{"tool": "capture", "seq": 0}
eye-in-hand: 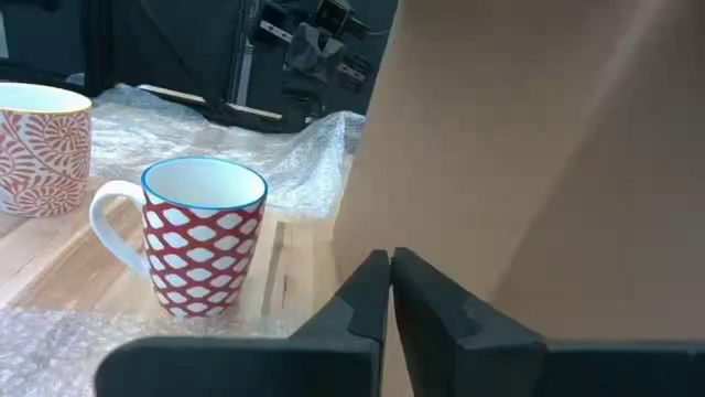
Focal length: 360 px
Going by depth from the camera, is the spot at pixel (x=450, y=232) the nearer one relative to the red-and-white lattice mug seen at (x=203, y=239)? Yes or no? Yes
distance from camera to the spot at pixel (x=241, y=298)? About 12 inches
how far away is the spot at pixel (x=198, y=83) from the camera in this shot About 27 inches
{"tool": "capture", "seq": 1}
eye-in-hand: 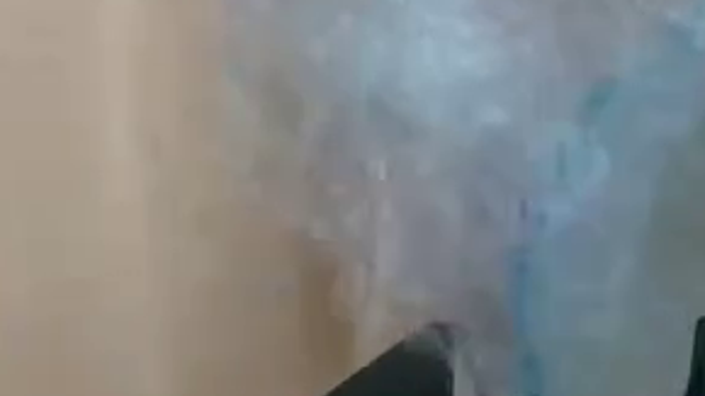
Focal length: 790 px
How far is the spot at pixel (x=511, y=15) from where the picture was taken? About 8 inches
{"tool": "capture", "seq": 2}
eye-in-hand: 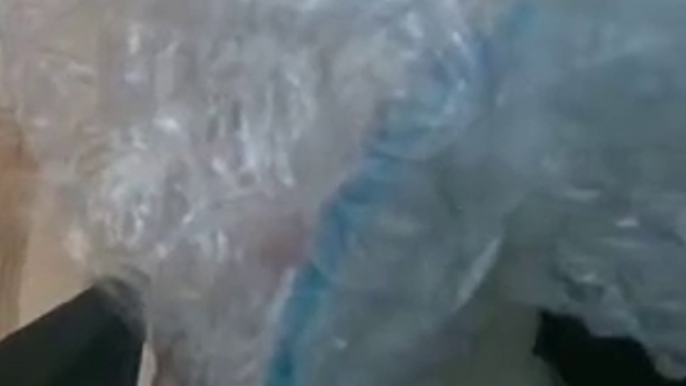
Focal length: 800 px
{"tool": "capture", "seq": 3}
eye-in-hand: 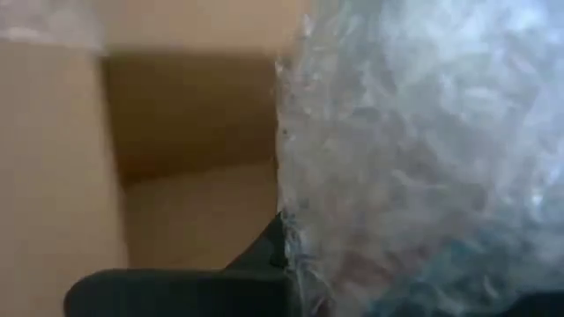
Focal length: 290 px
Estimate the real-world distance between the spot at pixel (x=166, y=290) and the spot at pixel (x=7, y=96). About 4 inches
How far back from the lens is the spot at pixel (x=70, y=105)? About 4 inches
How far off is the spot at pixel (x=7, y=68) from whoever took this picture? About 4 inches
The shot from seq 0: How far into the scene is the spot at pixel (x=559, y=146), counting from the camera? About 5 inches
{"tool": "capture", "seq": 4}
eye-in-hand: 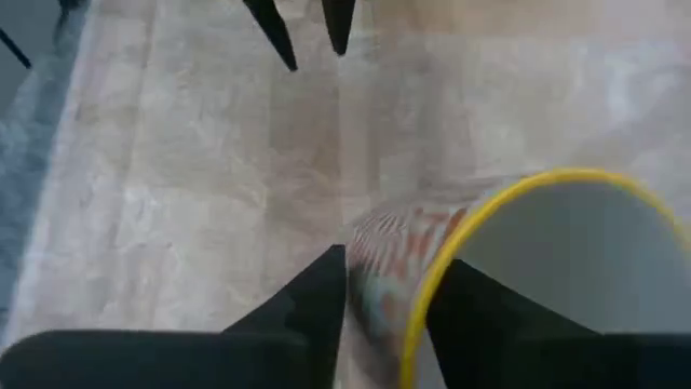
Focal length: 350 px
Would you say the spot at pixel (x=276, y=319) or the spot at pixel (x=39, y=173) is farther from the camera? The spot at pixel (x=39, y=173)
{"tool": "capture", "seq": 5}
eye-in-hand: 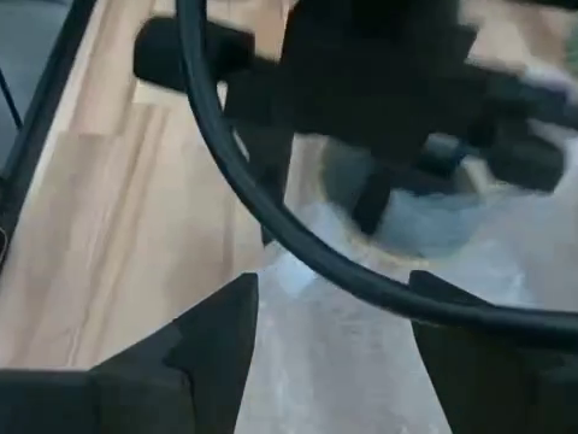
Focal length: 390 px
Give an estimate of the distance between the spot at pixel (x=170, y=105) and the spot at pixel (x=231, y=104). About 7 inches
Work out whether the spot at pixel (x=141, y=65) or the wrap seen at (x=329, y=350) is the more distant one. The wrap seen at (x=329, y=350)
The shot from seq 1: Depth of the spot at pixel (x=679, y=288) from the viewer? About 8 inches
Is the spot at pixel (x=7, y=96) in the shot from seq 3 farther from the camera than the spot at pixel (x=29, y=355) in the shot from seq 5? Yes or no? No
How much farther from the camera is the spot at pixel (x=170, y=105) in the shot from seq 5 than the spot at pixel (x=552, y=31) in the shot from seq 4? 4 inches
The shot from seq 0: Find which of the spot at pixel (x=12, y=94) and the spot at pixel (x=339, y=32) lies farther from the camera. The spot at pixel (x=339, y=32)
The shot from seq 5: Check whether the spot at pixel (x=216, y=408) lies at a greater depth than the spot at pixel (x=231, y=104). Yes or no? No
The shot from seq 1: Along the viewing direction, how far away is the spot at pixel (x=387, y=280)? About 8 inches
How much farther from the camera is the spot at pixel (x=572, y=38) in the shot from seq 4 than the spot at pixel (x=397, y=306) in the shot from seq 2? 5 inches
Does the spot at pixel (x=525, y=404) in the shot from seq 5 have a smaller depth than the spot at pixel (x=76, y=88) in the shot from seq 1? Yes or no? Yes
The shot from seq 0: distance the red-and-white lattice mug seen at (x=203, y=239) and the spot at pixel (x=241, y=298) About 4 inches
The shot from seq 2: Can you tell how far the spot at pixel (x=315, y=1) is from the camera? About 5 inches
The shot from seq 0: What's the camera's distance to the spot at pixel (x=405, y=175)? About 9 inches
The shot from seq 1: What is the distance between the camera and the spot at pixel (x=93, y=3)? About 8 inches
